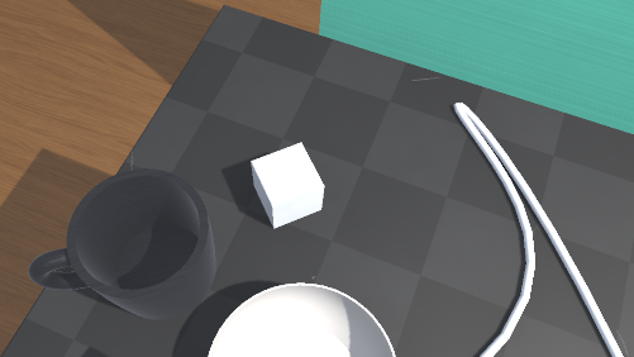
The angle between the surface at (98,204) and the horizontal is 88 degrees.
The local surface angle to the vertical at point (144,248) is 90 degrees.
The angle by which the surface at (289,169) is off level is 0 degrees.
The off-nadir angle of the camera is 29 degrees.
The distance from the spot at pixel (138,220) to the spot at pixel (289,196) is 92 mm.
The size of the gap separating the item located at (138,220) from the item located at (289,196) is 37 mm.
